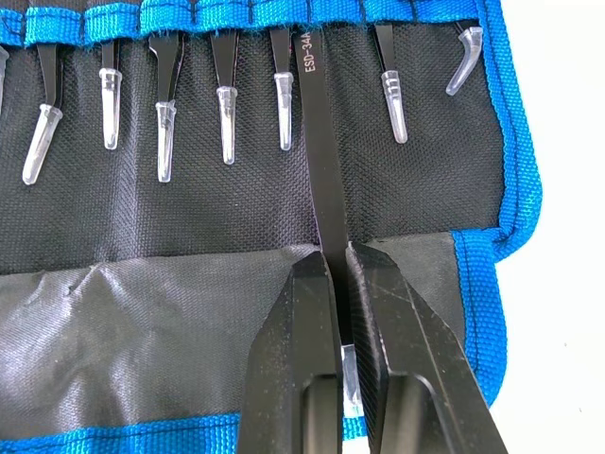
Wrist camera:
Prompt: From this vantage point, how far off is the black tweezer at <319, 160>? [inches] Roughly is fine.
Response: 4 inches.

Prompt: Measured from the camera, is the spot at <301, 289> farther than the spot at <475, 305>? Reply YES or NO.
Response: NO.

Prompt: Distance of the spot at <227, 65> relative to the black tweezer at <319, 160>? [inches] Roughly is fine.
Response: 2 inches.

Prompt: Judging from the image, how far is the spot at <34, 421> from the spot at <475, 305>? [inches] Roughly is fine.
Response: 5 inches.

